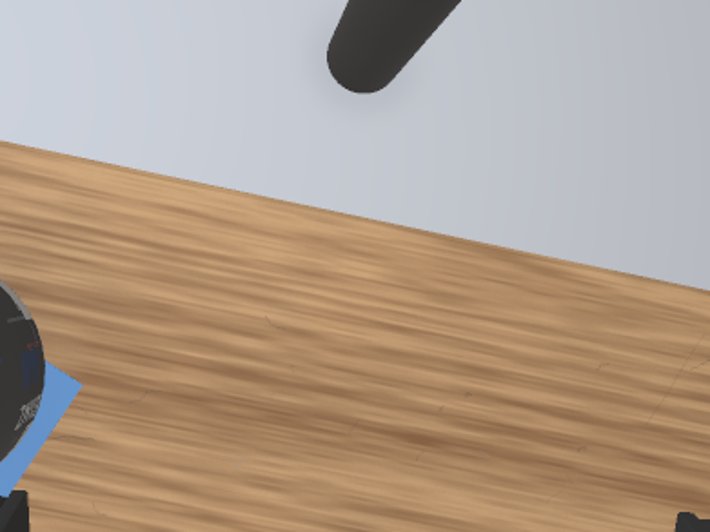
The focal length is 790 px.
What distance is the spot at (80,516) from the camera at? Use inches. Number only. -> 9.8
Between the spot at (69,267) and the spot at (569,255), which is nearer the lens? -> spot at (69,267)
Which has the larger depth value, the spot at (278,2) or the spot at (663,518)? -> spot at (278,2)
